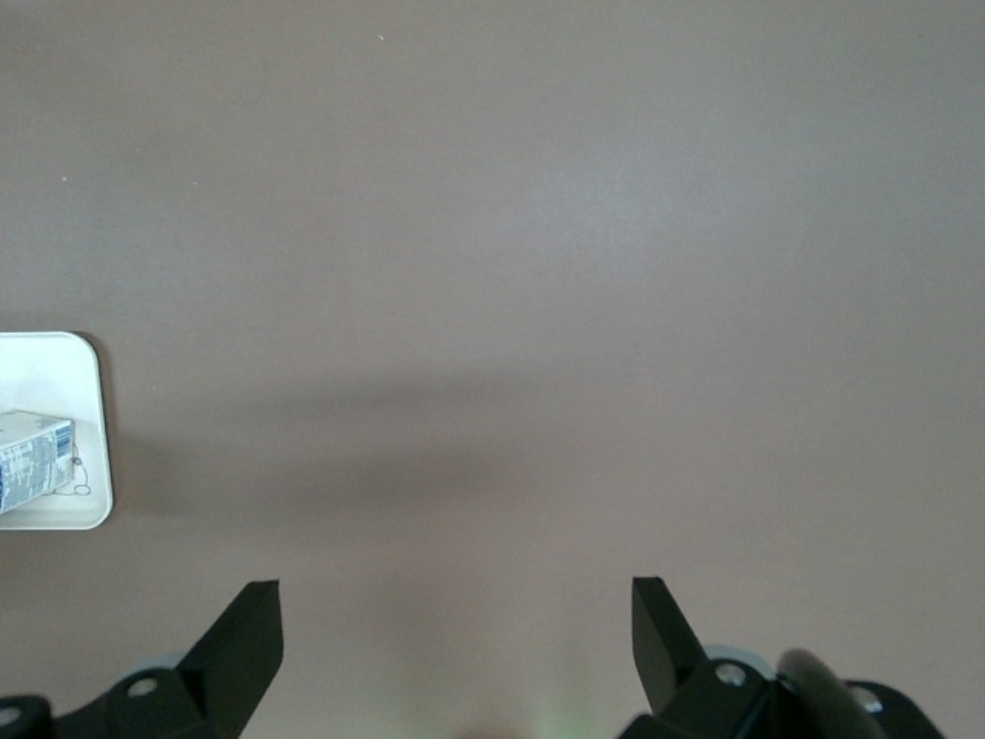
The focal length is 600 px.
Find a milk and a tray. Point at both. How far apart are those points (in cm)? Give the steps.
Milk: at (36, 461), depth ≈ 59.2 cm
Tray: at (63, 354), depth ≈ 63.0 cm
Difference in the image plane ≈ 10.8 cm
Depth difference = 63.0 - 59.2 = 3.8 cm
Total distance = √(difference in the image plane² + depth difference²) = √(10.8² + 3.8²) = 11.4 cm
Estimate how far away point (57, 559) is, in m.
0.67
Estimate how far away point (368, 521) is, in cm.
64.9
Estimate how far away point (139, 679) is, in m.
0.10
